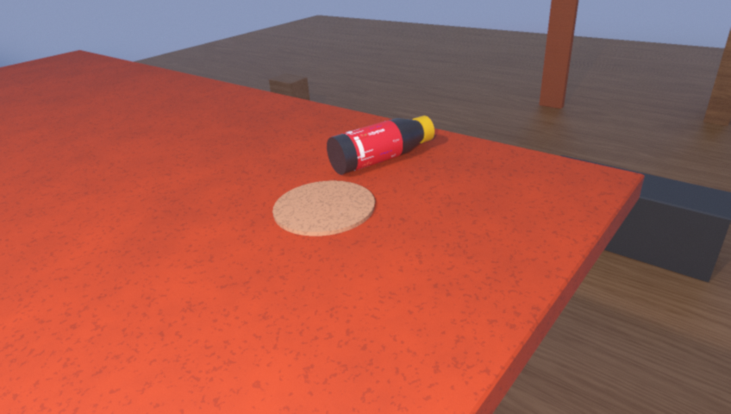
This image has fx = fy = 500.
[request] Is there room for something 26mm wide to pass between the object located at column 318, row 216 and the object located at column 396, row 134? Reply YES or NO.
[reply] NO.
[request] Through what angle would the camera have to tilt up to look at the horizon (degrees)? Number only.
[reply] 30
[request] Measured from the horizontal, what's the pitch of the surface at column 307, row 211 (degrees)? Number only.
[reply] 0
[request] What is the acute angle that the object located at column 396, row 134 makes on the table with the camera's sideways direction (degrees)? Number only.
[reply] 32
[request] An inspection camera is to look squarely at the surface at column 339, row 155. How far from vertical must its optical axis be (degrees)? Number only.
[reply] 89
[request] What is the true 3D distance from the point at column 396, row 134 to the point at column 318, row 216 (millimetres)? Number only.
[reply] 144
